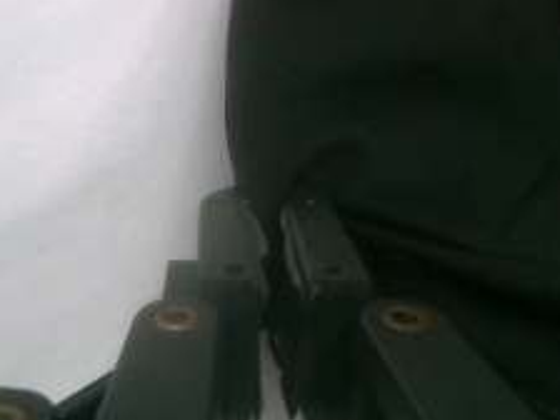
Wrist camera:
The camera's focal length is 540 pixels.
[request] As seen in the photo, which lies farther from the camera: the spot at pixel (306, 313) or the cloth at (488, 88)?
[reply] the cloth at (488, 88)
